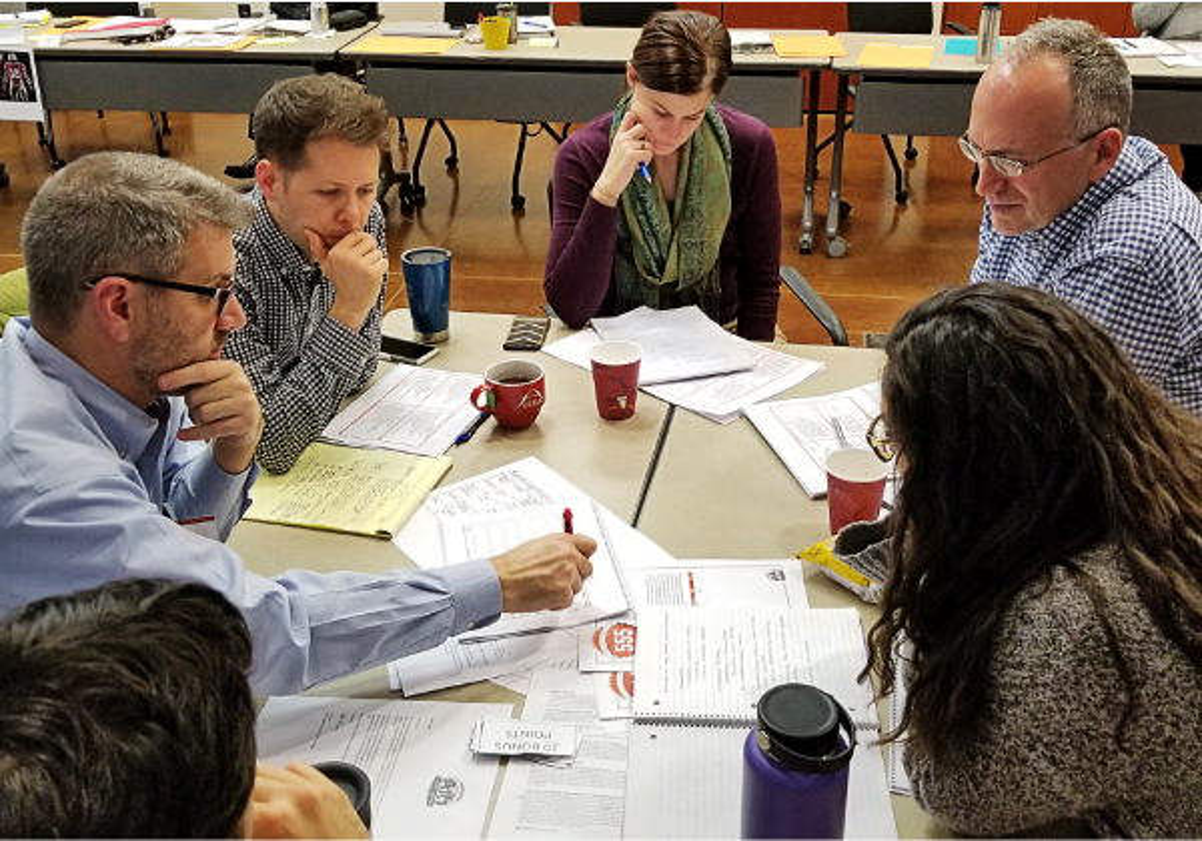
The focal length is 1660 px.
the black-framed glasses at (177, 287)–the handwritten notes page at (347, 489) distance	1.1 feet
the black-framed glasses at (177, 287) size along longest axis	0.5 feet
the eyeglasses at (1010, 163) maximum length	0.6 feet
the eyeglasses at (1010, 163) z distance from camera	6.8 feet
